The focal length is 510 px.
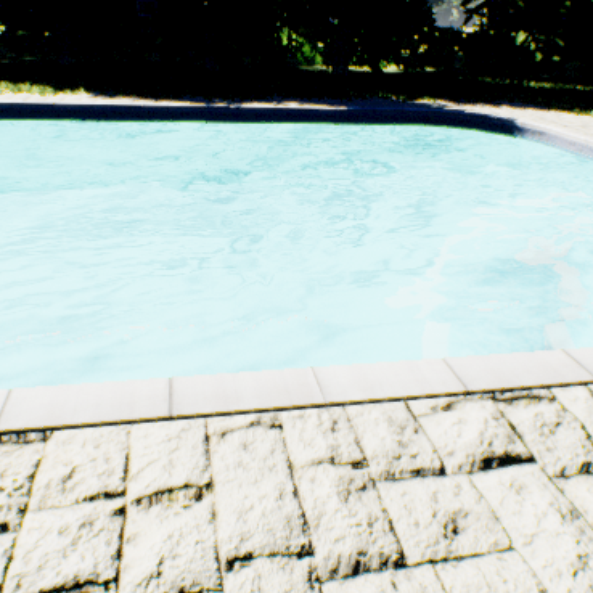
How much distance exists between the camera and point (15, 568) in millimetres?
2011

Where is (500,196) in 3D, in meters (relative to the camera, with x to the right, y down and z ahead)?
(4.99, -2.53, 12.78)

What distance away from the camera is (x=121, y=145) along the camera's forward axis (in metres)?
11.3

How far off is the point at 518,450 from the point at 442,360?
0.69 metres

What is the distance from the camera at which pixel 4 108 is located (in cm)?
1037

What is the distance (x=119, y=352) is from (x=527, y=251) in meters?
7.34

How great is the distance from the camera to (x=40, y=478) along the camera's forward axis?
2.35m

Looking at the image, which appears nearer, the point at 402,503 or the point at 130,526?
the point at 130,526

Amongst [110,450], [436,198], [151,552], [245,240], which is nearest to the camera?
[151,552]

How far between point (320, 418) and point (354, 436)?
20cm

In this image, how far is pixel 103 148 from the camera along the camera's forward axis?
1128 centimetres

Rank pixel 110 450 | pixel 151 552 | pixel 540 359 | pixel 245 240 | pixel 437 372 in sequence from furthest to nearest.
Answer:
pixel 245 240, pixel 540 359, pixel 437 372, pixel 110 450, pixel 151 552

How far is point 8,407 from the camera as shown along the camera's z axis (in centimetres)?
264

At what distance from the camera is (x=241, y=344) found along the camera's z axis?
7.40 m

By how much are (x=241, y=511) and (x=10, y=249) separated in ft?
31.5

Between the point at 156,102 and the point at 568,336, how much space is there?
9.84 metres

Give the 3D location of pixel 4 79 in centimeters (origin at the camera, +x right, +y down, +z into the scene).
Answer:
(-839, -623, 1351)

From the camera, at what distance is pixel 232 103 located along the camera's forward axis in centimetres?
1205

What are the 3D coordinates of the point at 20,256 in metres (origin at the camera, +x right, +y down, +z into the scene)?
(-5.42, -0.82, 9.70)

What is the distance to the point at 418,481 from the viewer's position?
2.55m

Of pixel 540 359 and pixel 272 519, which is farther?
pixel 540 359

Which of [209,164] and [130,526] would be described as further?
[209,164]

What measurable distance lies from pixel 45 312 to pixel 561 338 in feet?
23.7
